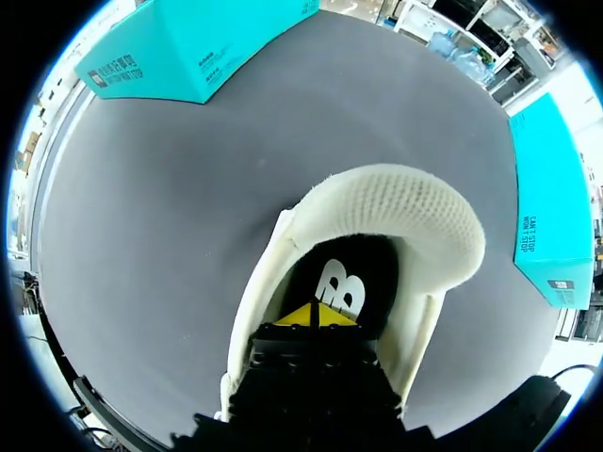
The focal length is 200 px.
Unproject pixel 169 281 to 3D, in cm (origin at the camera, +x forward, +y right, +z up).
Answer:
(13.2, -12.7, -4.3)

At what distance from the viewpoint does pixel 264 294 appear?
73mm

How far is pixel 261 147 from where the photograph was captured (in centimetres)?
15.0

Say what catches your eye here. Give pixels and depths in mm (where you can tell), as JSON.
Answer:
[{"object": "black insole", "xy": [348, 273], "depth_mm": 115}, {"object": "padded mesh tongue", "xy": [400, 212]}]

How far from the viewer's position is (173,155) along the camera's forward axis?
14.2 cm

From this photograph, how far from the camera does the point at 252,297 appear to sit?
0.234 ft

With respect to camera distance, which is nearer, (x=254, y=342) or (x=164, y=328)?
(x=254, y=342)

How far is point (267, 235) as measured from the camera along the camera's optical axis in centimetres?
14.4

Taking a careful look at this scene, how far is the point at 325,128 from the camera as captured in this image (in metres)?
0.156

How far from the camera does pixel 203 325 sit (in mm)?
132

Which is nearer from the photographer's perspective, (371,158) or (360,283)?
(360,283)

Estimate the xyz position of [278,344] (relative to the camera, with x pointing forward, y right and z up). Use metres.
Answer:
(0.069, -0.015, -0.045)

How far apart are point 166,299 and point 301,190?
0.154m

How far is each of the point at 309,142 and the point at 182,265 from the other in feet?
0.484

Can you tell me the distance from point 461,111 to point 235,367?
0.352m

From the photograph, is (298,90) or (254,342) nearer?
(254,342)

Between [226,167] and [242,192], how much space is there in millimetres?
28

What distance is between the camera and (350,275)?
0.115 m
